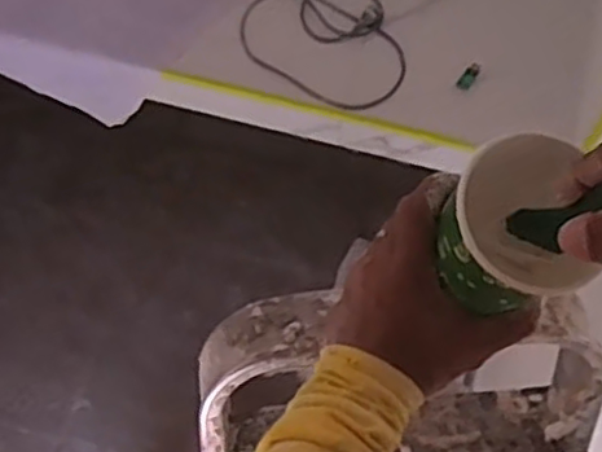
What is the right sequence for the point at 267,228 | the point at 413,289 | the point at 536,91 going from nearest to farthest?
the point at 413,289, the point at 536,91, the point at 267,228

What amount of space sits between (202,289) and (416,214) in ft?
6.685

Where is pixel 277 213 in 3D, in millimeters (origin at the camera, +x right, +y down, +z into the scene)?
(-70, -38, 2417)

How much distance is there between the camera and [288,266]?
242.4 cm

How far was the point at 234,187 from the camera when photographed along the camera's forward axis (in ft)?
7.945

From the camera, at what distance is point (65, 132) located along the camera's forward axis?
8.045 ft

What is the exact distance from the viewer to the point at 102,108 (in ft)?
6.166

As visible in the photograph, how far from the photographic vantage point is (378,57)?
1700 mm

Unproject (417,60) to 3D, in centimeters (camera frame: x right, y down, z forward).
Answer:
(23.9, -34.0, 168.1)

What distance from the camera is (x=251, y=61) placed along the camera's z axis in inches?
66.19

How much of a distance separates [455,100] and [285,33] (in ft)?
1.243

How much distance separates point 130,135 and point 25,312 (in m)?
0.616

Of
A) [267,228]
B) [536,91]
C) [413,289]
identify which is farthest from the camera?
[267,228]

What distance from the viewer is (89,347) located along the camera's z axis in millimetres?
2391

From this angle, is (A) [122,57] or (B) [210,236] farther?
(B) [210,236]

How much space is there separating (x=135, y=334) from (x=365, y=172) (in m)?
0.844

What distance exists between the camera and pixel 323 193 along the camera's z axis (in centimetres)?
238.4

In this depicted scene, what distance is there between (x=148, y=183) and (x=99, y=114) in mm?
576

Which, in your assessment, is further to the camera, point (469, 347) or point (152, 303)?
point (152, 303)

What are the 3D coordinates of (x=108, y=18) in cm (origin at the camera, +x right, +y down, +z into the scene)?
(-42.6, -45.7, 178.4)

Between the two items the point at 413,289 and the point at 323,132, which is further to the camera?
the point at 323,132

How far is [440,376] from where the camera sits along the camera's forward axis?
0.471m

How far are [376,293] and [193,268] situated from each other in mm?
2035
